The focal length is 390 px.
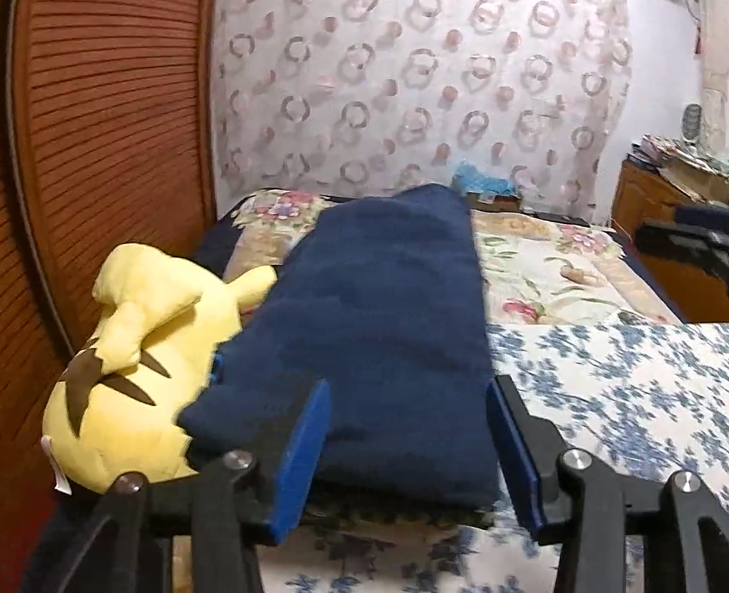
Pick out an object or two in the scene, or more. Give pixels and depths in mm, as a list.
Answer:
- folded navy garment (380,333): 236 mm
- yellow plush toy (134,371): 389 mm

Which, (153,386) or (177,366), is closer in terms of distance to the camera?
(153,386)

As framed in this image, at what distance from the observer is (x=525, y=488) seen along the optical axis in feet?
0.237

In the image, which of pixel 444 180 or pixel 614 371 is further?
pixel 444 180

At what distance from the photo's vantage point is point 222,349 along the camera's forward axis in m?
0.227

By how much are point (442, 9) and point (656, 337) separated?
188.2 cm

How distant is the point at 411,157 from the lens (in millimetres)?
1952

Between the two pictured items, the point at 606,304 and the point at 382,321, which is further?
the point at 606,304

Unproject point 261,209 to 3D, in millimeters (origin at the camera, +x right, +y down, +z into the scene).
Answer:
(-354, -291, 1258)

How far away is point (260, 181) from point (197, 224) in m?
1.064

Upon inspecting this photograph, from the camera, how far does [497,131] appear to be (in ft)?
6.047

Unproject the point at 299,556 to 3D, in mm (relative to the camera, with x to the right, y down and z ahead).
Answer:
(-45, 159, 197)

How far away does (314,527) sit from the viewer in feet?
0.705

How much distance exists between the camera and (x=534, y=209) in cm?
200.7

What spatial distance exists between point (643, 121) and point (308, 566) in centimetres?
256.0

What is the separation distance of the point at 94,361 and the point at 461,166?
1967mm

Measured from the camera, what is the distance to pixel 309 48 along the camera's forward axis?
65.44 inches

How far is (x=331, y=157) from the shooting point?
1971mm
